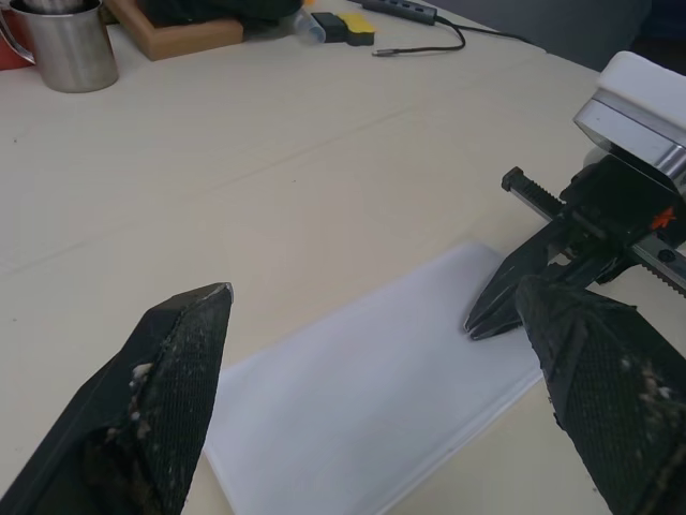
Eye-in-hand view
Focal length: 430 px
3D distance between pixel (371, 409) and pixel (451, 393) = 4.5 centimeters.
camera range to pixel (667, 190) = 16.5 centimeters.
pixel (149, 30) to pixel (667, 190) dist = 50.2 centimeters.
